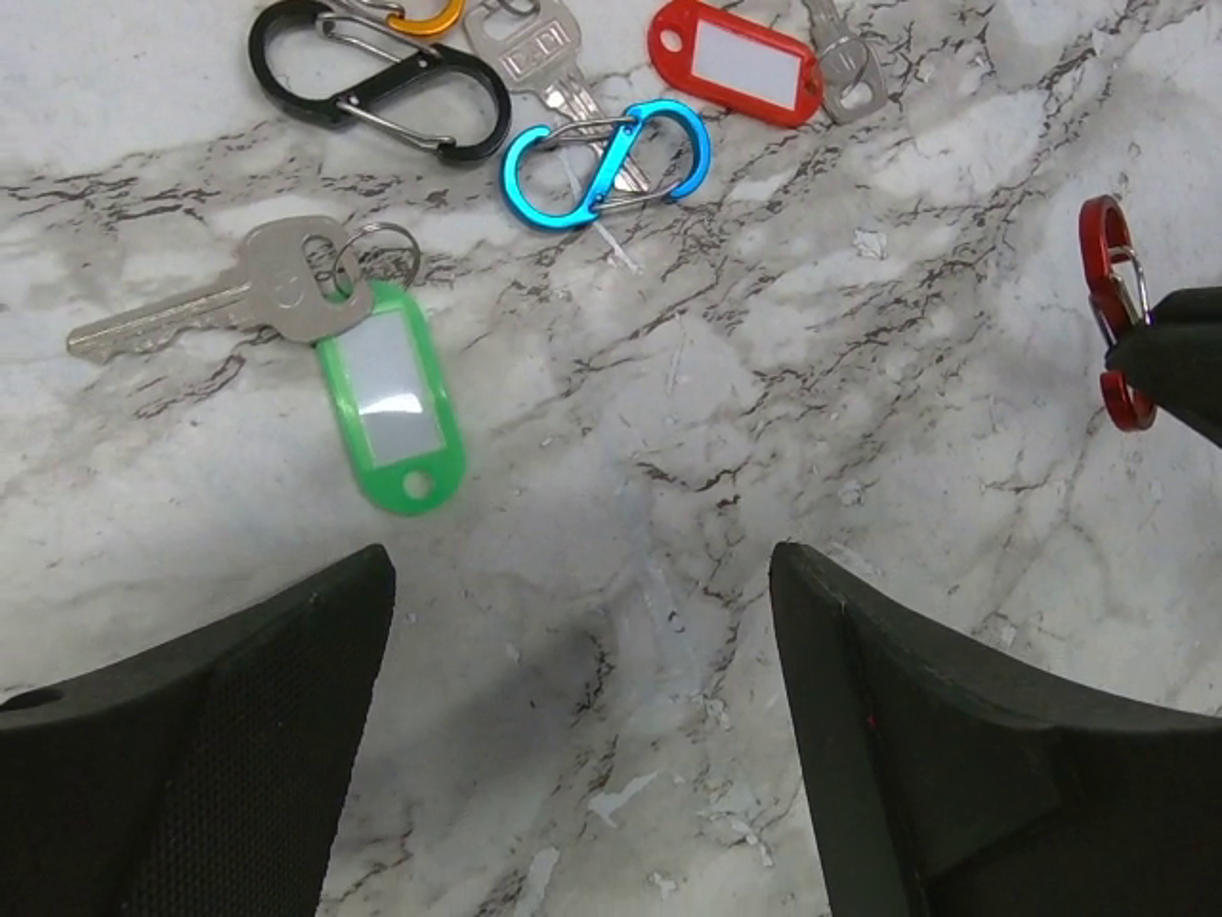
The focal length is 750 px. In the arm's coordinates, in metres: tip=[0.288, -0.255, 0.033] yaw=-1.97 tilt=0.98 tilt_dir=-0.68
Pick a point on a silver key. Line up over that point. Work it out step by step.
Silver key: pixel (273, 291)
Where the gripper would land: (549, 555)
Error right in the picture ≈ -0.057 m
Error up in the picture ≈ 0.053 m
Picture right, in the arm's axes = (cos(yaw), sin(yaw)) = (cos(-1.97), sin(-1.97)) = (-0.389, -0.921)
Picture up, in the arm's axes = (-sin(yaw), cos(yaw)) = (0.921, -0.389)
Move = error right * picture right + error up * picture up = -0.057 * (-0.389, -0.921) + 0.053 * (0.921, -0.389) = (0.071, 0.032) m
New position = tip + move = (0.288, -0.255) + (0.071, 0.032) = (0.359, -0.223) m
Distance to move = sqrt(0.071^2 + 0.032^2) = 0.078 m
Lined up before the move (within 0.02 m)? 0.078 >= 0.02, so no
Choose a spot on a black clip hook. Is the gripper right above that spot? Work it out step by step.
Black clip hook: pixel (350, 106)
Where the gripper would land: (549, 555)
Error right in the picture ≈ -0.044 m
Error up in the picture ≈ 0.090 m
Picture right, in the arm's axes = (cos(yaw), sin(yaw)) = (cos(-1.97), sin(-1.97)) = (-0.389, -0.921)
Picture up, in the arm's axes = (-sin(yaw), cos(yaw)) = (0.921, -0.389)
Move = error right * picture right + error up * picture up = -0.044 * (-0.389, -0.921) + 0.090 * (0.921, -0.389) = (0.100, 0.006) m
New position = tip + move = (0.288, -0.255) + (0.100, 0.006) = (0.388, -0.249) m
Distance to move = sqrt(0.100^2 + 0.006^2) = 0.100 m
Lined up (within 0.02 m)? 0.100 >= 0.02, so no
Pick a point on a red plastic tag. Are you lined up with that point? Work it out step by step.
Red plastic tag: pixel (711, 52)
Where the gripper would land: (549, 555)
Error right in the picture ≈ 0.039 m
Error up in the picture ≈ 0.122 m
Picture right, in the arm's axes = (cos(yaw), sin(yaw)) = (cos(-1.97), sin(-1.97)) = (-0.389, -0.921)
Picture up, in the arm's axes = (-sin(yaw), cos(yaw)) = (0.921, -0.389)
Move = error right * picture right + error up * picture up = 0.039 * (-0.389, -0.921) + 0.122 * (0.921, -0.389) = (0.097, -0.083) m
New position = tip + move = (0.288, -0.255) + (0.097, -0.083) = (0.385, -0.338) m
Distance to move = sqrt(0.097^2 + (-0.083)^2) = 0.128 m
Lined up (within 0.02 m)? 0.128 >= 0.02, so no
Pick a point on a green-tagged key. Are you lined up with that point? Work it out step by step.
Green-tagged key: pixel (384, 367)
Where the gripper would land: (549, 555)
Error right in the picture ≈ -0.036 m
Error up in the picture ≈ 0.040 m
Picture right, in the arm's axes = (cos(yaw), sin(yaw)) = (cos(-1.97), sin(-1.97)) = (-0.389, -0.921)
Picture up, in the arm's axes = (-sin(yaw), cos(yaw)) = (0.921, -0.389)
Move = error right * picture right + error up * picture up = -0.036 * (-0.389, -0.921) + 0.040 * (0.921, -0.389) = (0.051, 0.018) m
New position = tip + move = (0.288, -0.255) + (0.051, 0.018) = (0.339, -0.237) m
Distance to move = sqrt(0.051^2 + 0.018^2) = 0.054 m
Lined up (within 0.02 m)? 0.054 >= 0.02, so no
